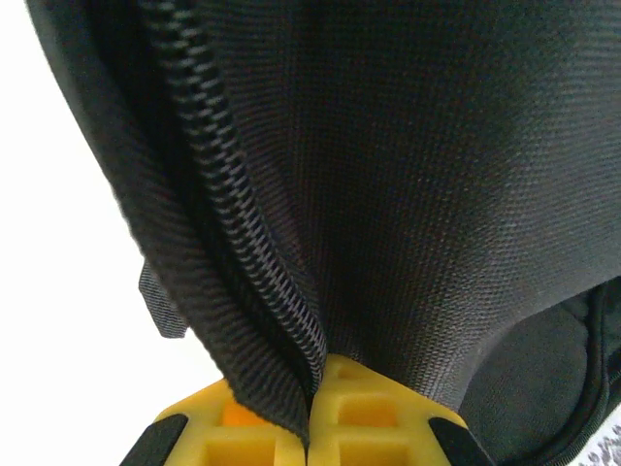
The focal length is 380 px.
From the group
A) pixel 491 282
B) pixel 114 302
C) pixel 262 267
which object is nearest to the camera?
pixel 262 267

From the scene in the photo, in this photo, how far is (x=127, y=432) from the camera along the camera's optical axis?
197mm

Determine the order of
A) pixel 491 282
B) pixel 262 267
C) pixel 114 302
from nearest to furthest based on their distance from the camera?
pixel 262 267
pixel 491 282
pixel 114 302

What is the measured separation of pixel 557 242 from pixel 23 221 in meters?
0.161

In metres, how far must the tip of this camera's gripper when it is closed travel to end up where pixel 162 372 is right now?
0.125

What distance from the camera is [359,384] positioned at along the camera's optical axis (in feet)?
0.244

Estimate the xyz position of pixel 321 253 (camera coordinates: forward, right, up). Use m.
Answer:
(0.086, 0.004, -0.004)

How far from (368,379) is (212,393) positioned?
31mm

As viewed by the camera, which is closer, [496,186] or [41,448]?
[496,186]

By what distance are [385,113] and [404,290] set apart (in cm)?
3.6

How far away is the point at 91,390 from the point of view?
0.176 metres

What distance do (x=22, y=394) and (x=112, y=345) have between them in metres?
0.040

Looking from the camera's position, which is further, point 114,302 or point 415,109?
point 114,302

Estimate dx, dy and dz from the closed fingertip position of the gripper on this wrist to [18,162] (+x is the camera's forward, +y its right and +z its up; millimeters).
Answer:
(31, -95, 59)

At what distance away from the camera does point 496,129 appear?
60 millimetres

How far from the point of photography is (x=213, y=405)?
67 mm

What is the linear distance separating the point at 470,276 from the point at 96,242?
13.5 cm

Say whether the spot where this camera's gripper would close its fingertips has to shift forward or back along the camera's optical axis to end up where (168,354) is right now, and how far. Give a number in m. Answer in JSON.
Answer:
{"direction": "forward", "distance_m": 0.093}

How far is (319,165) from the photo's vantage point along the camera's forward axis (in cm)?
7.5

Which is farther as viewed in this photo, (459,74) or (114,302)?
(114,302)

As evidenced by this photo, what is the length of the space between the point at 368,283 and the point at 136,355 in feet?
0.461

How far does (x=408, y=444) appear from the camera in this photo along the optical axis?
0.058 metres

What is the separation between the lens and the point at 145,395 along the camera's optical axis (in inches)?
7.54

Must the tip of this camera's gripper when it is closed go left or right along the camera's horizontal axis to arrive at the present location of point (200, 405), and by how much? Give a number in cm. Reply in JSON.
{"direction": "left", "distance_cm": 1.9}

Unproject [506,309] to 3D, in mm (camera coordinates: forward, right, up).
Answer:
(83, 45, -16)

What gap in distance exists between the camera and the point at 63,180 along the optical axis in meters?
0.133

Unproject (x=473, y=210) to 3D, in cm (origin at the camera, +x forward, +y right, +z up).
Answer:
(6.8, 3.0, 0.5)
